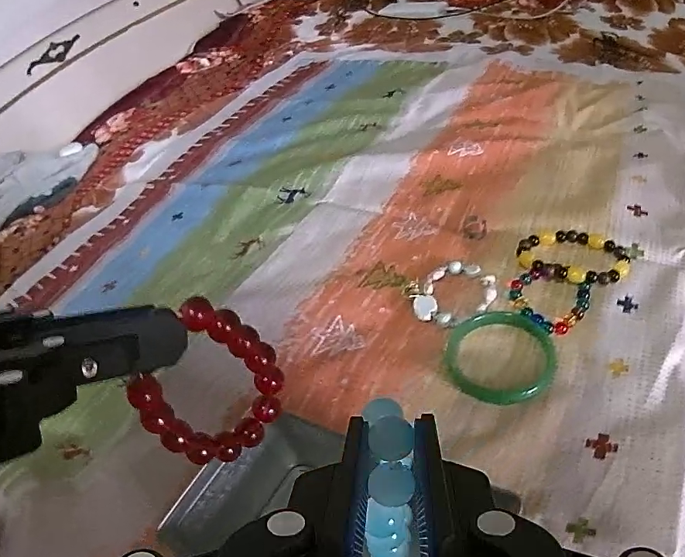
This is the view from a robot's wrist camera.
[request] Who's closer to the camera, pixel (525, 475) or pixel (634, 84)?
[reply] pixel (525, 475)
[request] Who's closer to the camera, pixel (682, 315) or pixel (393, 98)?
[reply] pixel (682, 315)
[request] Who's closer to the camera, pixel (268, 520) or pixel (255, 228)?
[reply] pixel (268, 520)
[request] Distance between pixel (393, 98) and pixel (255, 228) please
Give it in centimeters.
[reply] 29.9 centimetres
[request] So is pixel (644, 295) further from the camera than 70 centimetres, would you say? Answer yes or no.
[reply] no
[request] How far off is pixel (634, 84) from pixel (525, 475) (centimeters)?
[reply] 59.6 centimetres
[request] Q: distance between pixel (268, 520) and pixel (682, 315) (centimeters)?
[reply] 32.7 centimetres
